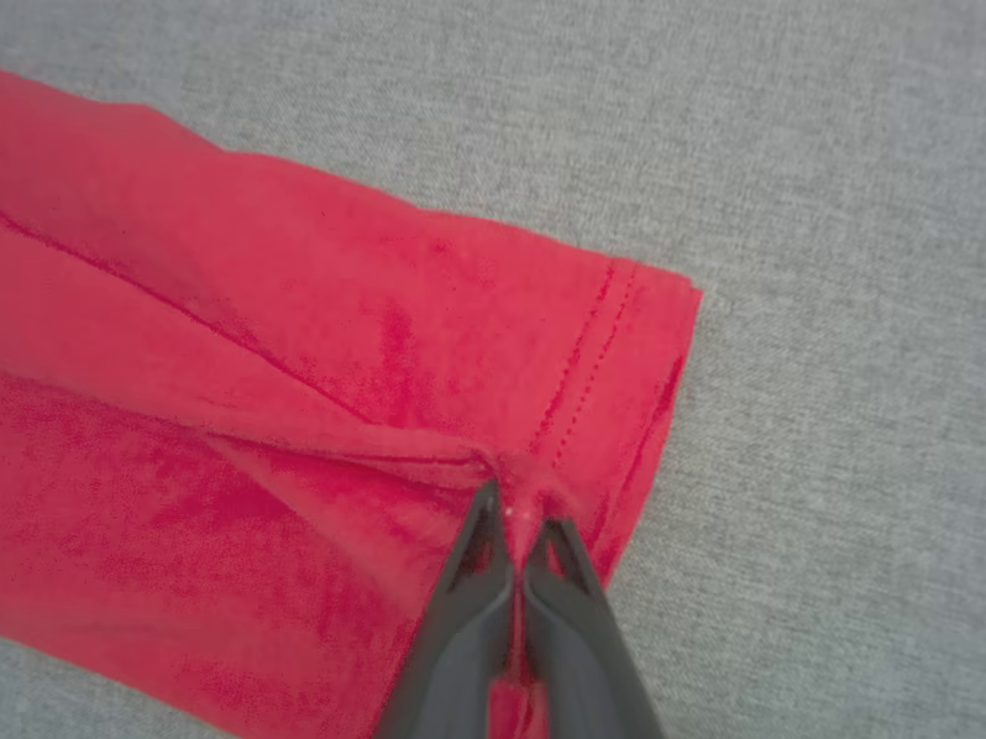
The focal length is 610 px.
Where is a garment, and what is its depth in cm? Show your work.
Pixel: (130, 381)
Edge pixels: (51, 652), (210, 144)
Apparent span = √((210 - 51)² + (652 - 144)²) = 532 px
Actual span ≈ 12.7 cm
Depth = focal length × actual span / apparent span = 610 × 12.7 / 532 = 14.6 cm
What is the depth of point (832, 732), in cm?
12.2
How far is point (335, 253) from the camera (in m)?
0.14
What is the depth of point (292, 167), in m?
0.14
